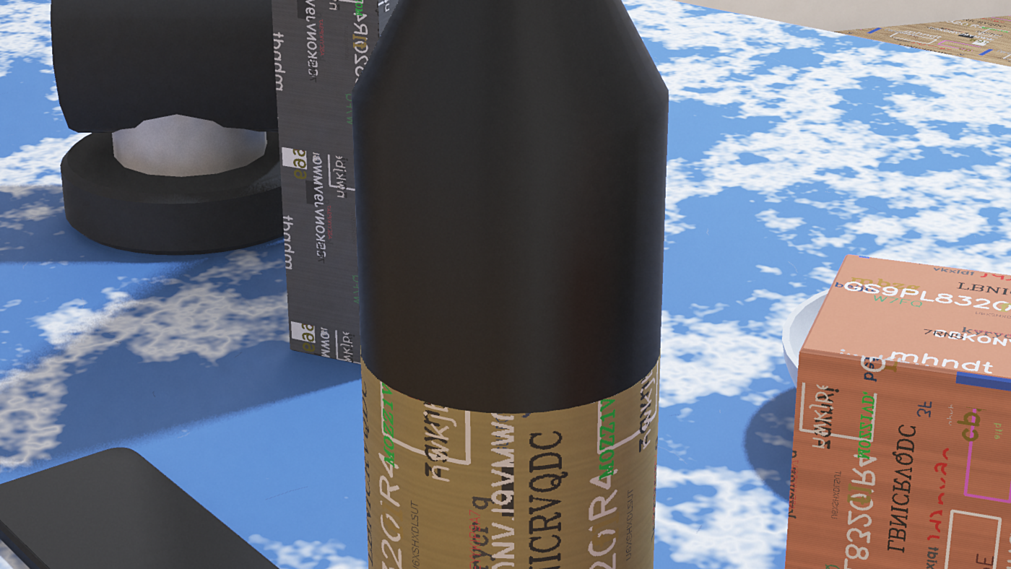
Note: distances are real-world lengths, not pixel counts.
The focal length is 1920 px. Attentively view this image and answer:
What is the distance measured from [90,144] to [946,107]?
1.789 ft

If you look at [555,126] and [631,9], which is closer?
[555,126]

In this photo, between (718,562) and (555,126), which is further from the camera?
(718,562)

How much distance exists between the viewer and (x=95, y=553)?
733 mm

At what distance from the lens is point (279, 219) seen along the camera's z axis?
1.034 meters

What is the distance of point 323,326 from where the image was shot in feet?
2.952

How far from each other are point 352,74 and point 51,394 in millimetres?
202

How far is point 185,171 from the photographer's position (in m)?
1.029

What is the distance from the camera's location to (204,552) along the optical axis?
0.733 m

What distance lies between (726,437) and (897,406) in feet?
1.337

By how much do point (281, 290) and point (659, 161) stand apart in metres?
0.484

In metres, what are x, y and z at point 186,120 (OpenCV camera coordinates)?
(-0.169, -0.087, 1.018)

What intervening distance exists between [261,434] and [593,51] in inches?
15.08

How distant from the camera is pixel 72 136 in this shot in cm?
119.4

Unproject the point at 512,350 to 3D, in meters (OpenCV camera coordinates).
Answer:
(0.002, 0.018, 0.514)

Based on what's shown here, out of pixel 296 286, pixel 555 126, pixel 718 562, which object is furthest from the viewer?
pixel 296 286

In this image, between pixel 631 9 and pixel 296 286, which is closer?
pixel 296 286

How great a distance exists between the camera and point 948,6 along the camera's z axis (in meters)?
3.861

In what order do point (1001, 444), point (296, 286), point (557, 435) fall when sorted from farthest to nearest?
point (296, 286) > point (557, 435) > point (1001, 444)

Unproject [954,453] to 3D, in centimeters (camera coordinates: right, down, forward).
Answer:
(10.0, 3.8, 42.7)

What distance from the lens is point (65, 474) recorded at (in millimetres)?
788

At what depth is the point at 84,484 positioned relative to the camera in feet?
2.563

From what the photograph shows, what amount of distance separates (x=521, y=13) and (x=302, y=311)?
1.404 ft
